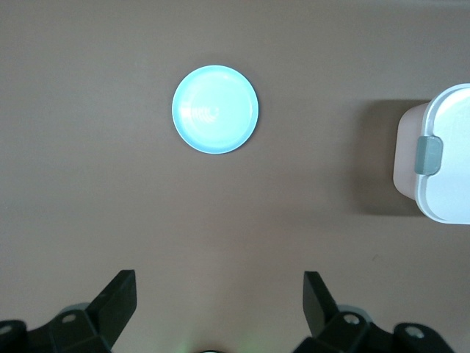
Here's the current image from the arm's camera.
| breadth of the blue plate | 18.6 centimeters |
